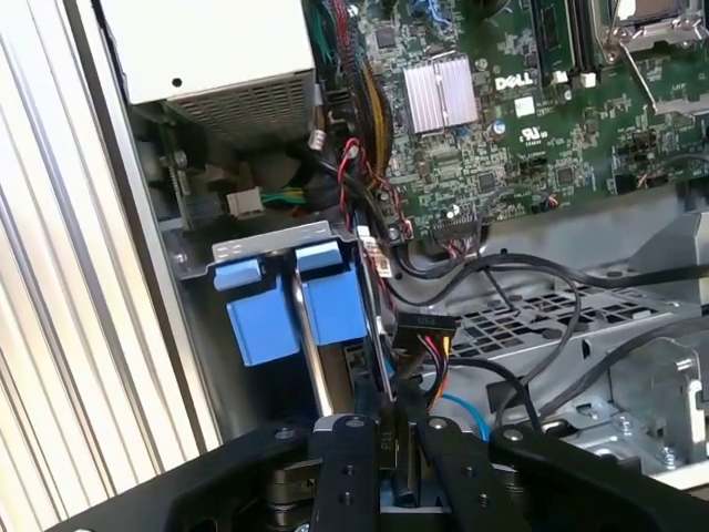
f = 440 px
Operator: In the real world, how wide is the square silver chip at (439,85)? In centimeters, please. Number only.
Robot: 4.5
